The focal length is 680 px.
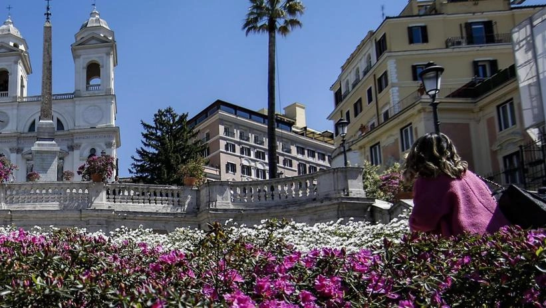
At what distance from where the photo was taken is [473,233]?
19.2 feet

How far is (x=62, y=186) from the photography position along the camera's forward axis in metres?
20.0

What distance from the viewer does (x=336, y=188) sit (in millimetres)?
19062

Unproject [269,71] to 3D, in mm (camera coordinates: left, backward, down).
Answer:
(160, -32656, -3980)

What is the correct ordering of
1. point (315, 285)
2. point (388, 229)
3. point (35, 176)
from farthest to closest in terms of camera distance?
point (35, 176), point (388, 229), point (315, 285)

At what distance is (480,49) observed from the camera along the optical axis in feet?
143

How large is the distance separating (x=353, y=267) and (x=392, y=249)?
1.48 feet

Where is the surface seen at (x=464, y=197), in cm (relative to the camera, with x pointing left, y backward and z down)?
(-171, -606, 38)

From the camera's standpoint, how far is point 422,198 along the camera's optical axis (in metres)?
6.14

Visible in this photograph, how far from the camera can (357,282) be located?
5047 mm

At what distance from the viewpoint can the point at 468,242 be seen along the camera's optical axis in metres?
5.43

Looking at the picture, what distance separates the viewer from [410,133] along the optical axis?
38094mm

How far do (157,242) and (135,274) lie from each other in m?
8.88

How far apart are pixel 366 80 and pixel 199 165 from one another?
64.1 feet

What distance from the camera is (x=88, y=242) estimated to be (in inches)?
257

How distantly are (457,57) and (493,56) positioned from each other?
228cm

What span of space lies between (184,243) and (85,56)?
231ft

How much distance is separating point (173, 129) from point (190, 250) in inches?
1968

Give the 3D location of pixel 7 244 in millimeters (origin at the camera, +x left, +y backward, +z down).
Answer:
(2701, -6914, 917)

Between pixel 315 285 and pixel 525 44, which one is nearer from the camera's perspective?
pixel 315 285

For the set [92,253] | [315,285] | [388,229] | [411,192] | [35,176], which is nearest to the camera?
[315,285]

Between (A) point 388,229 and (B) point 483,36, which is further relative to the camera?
(B) point 483,36
